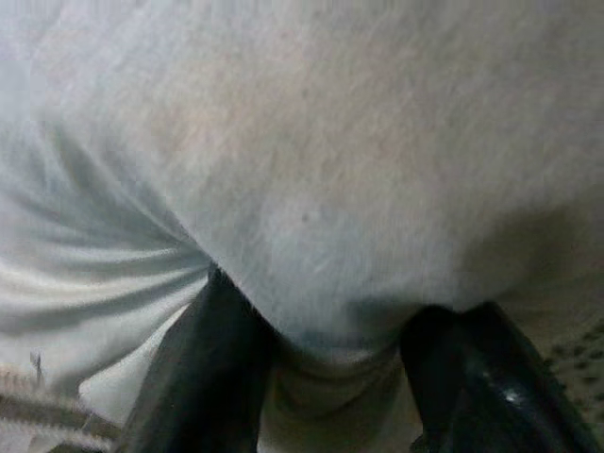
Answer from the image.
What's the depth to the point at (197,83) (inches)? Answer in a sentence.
From where the picture was taken, the point at (197,83) is about 2.2 inches away.
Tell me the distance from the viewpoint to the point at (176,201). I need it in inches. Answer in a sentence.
Looking through the camera, the point at (176,201) is about 2.3 inches away.
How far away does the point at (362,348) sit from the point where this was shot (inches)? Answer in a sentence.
From the lens, the point at (362,348) is about 2.7 inches away.
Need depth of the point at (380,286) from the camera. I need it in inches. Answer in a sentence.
From where the picture was taken, the point at (380,286) is about 2.2 inches away.
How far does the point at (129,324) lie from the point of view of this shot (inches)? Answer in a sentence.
From the viewpoint of this photo, the point at (129,324) is 3.9 inches away.
